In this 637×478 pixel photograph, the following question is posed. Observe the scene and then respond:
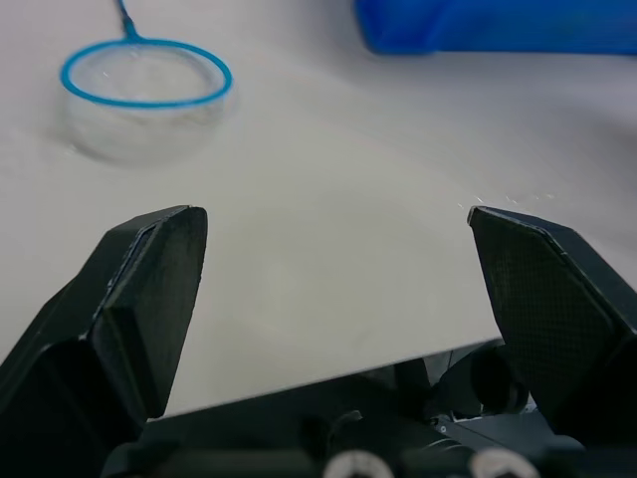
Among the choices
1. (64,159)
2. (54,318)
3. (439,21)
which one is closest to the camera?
(54,318)

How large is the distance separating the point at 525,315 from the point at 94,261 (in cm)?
7.9

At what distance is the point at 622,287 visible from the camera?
0.06m

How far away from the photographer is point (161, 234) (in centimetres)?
7.1

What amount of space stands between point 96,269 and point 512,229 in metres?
0.08

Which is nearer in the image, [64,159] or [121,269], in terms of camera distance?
[121,269]

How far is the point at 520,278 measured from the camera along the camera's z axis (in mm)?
77

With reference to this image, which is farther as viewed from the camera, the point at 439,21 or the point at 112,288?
the point at 439,21

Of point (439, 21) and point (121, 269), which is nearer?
point (121, 269)

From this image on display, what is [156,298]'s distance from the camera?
0.219 ft

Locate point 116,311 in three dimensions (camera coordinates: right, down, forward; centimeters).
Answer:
(-3.0, 1.1, 5.8)

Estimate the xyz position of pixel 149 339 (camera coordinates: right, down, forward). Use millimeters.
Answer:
(-27, 17, 64)

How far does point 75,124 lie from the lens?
201mm

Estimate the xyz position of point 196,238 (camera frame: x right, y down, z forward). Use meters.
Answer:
(-0.028, 0.000, 0.093)

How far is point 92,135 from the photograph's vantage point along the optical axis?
7.91 inches

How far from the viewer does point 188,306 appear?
0.09 m

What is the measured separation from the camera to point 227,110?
0.734 ft

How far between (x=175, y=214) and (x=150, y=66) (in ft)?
0.60

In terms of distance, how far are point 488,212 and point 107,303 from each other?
0.261 feet

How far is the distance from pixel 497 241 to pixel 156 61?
21.7 cm

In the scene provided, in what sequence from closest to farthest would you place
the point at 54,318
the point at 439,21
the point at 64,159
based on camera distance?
the point at 54,318 → the point at 64,159 → the point at 439,21

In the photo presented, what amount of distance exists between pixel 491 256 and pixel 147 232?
0.07 meters

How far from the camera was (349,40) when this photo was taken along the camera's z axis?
0.922 feet
